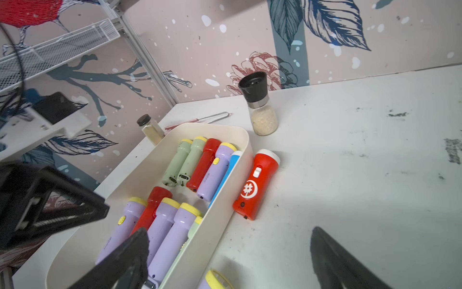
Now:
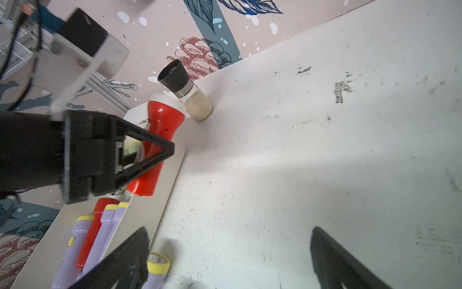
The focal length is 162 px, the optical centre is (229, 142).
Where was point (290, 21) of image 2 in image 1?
[376, 60]
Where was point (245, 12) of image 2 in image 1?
[329, 41]
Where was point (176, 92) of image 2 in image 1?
[251, 103]
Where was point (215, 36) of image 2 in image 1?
[289, 57]
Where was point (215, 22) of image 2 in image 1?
[294, 44]
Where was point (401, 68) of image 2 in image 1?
out of view
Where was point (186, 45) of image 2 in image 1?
[256, 58]
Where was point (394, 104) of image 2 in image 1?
out of view
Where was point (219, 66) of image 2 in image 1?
[282, 86]
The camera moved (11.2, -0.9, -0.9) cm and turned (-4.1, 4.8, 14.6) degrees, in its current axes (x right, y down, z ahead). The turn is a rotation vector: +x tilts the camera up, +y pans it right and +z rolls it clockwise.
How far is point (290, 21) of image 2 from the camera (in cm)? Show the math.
Same point in image 1: (376, 60)
Lens distortion: small, but non-square pixels can throw off triangulation
Depth by eye ≈ 42.4 cm
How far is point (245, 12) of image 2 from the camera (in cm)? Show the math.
Same point in image 1: (329, 41)
Lens distortion: small, but non-square pixels can throw off triangulation
Depth by eye ≈ 43.0 cm
